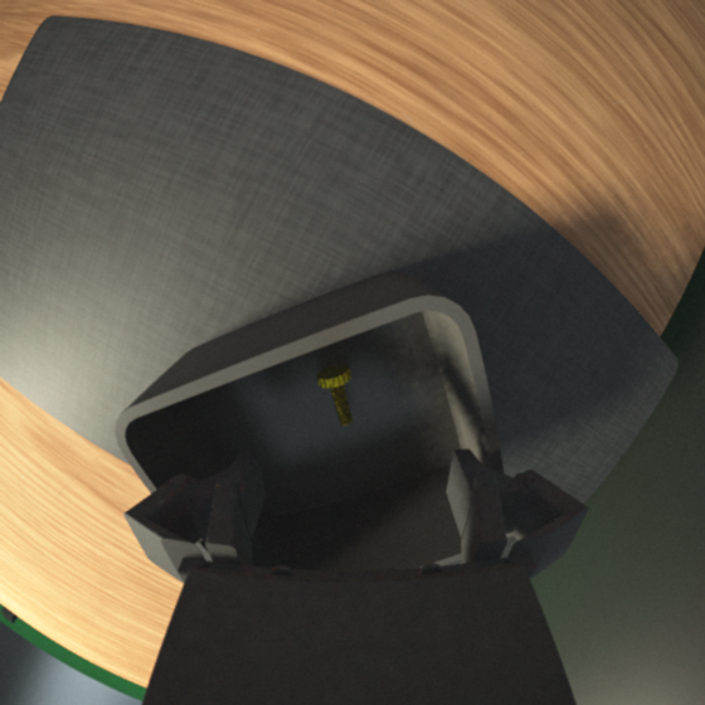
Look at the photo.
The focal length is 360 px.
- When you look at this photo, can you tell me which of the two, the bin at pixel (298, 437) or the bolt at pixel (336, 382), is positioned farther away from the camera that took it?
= bin
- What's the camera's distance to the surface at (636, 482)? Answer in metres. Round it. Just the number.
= 0.40
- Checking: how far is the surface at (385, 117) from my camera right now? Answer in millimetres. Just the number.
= 124
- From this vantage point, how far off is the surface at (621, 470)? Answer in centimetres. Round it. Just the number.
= 44
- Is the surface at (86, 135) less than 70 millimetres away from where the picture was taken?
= Nope
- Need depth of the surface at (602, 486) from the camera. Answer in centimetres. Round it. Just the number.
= 46
